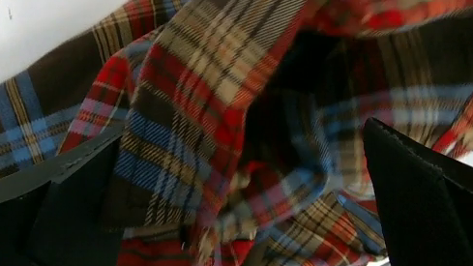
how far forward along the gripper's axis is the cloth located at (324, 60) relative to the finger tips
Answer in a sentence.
Looking down the gripper's axis, the fingertips are behind the cloth located at (324, 60) by 2.3 in.

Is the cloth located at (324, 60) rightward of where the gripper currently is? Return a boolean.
true

